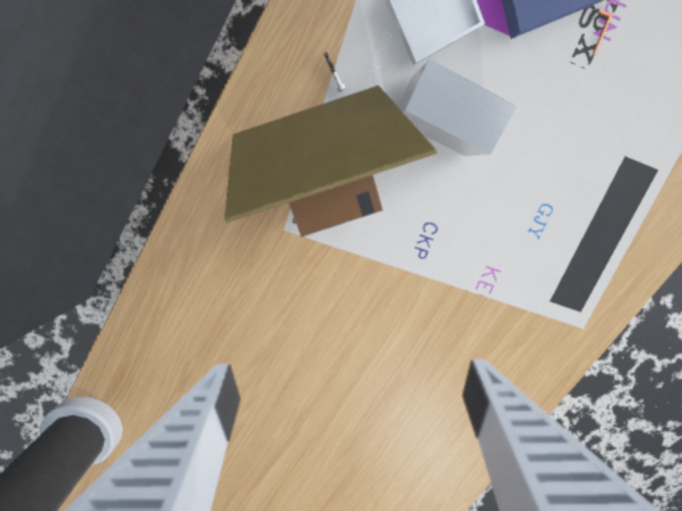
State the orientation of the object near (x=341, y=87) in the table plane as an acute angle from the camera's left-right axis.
63 degrees
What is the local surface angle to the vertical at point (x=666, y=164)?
90 degrees
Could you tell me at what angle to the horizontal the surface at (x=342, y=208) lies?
0 degrees
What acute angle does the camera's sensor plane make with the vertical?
75 degrees
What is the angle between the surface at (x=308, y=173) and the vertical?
28 degrees
